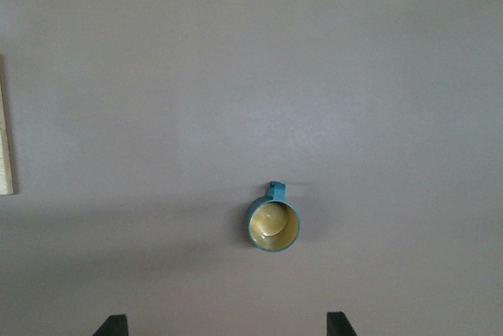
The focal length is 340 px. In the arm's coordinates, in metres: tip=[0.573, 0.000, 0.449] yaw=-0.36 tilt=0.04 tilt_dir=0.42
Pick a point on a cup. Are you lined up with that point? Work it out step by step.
Cup: pixel (273, 220)
Spot straight below the gripper: (236, 205)
Gap right in the image ≈ 0.064 m
Gap up in the image ≈ -0.026 m
Image right, in the arm's axes = (cos(yaw), sin(yaw)) = (cos(-0.36), sin(-0.36)) = (0.936, -0.352)
Image up, in the arm's axes = (-sin(yaw), cos(yaw)) = (0.352, 0.936)
Move = gap right * image right + gap up * image up = 0.064 * (0.936, -0.352) + (-0.026) * (0.352, 0.936) = (0.051, -0.047) m
New position = tip + move = (0.573, 0.000) + (0.051, -0.047) = (0.624, -0.047) m
Length of the move = sqrt(0.051^2 + (-0.047)^2) = 0.069 m
Lined up (within 0.02 m)? 0.069 >= 0.02, so no
